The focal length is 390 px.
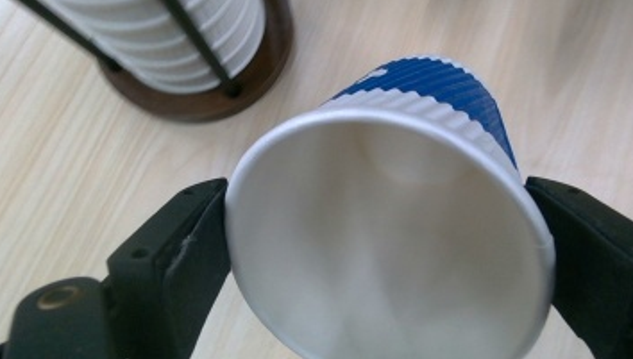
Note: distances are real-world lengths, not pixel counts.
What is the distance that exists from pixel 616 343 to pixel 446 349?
0.04m

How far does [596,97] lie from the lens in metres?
0.21

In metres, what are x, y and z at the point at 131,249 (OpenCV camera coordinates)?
(-0.032, 0.012, 0.069)

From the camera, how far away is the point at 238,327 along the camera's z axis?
0.642 feet

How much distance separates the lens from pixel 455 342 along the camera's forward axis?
9.1 cm

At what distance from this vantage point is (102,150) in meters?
0.21

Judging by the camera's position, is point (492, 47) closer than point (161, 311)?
No

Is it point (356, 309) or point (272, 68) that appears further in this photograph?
point (272, 68)

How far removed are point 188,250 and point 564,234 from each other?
2.93 inches

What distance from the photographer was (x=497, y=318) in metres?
0.09

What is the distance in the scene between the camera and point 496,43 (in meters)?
0.22

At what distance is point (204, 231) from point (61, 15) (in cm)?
12.8

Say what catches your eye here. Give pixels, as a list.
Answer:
- cup [388, 229]

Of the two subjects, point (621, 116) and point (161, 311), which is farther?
point (621, 116)

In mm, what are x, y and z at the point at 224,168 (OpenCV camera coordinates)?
(-49, -6, 209)

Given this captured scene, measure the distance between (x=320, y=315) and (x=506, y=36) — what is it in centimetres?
19.8

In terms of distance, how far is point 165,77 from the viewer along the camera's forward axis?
185 millimetres

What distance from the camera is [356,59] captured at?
217 millimetres
